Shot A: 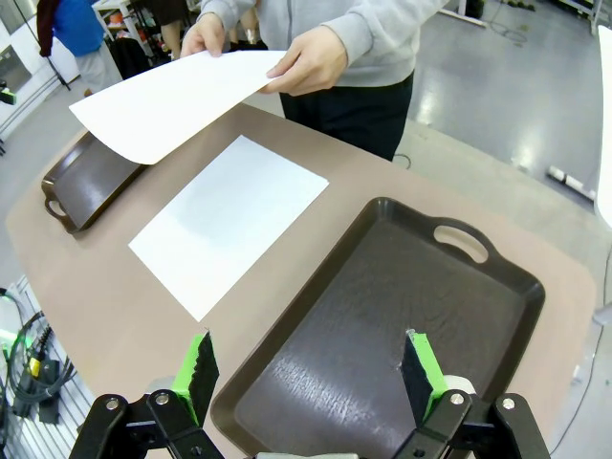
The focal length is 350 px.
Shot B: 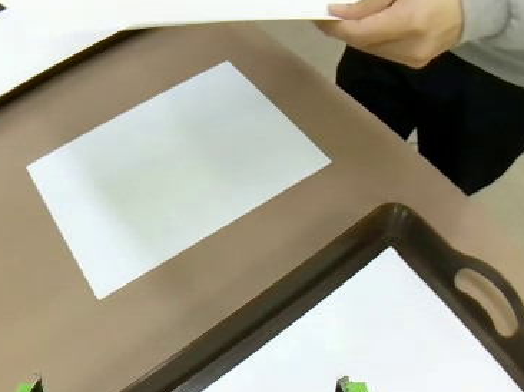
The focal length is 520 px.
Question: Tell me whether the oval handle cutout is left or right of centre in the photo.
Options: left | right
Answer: right

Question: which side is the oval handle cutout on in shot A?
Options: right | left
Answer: right

